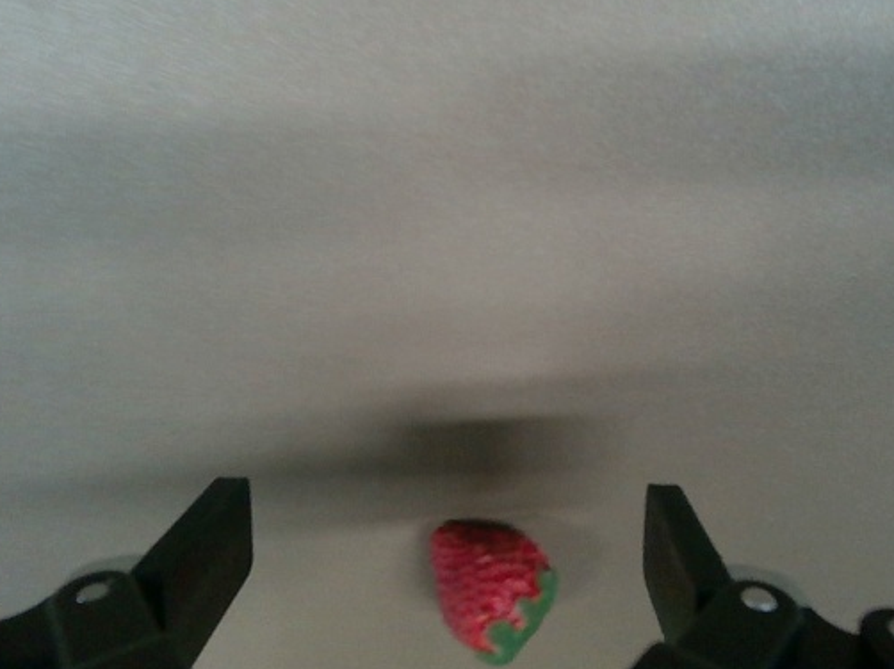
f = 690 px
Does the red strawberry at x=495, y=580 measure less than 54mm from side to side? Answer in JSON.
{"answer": true}

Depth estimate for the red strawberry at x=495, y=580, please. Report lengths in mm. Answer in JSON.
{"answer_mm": 175}

